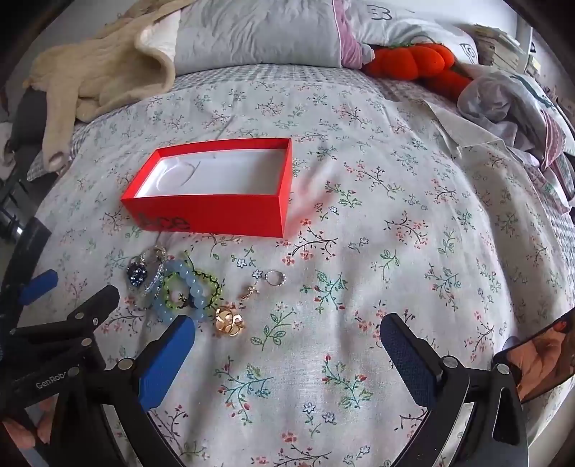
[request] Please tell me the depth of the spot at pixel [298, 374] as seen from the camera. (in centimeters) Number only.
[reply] 15.2
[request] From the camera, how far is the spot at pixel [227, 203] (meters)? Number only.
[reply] 0.180
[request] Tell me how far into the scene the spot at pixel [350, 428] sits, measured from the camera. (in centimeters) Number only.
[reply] 12.8
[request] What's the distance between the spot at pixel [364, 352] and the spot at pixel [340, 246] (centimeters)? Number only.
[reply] 10.5
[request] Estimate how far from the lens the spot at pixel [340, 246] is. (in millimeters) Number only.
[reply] 217
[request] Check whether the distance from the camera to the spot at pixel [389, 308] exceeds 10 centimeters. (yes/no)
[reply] Yes
